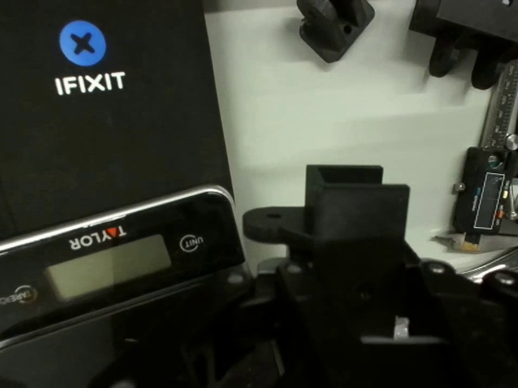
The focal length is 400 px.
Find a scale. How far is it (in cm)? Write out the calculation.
Location: (49, 281)
Opposite edges: (85, 219), (112, 315)
Span in pixels = √((112 - 85)² + (315 - 219)²) = 100 px
Actual span ≈ 5.6 cm
Distance = focal length · actual span / span in pixels = 400 · 5.6 / 100 = 22.4 cm
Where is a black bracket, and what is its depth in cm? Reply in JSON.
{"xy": [336, 19], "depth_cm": 21.6}
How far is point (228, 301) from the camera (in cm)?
11.0
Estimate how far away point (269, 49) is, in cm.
24.1
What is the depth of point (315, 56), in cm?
24.6
